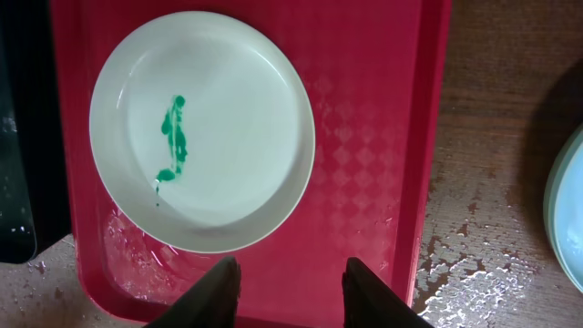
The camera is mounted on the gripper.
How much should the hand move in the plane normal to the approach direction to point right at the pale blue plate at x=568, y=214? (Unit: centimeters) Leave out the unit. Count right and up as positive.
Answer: [+19.9, -4.9]
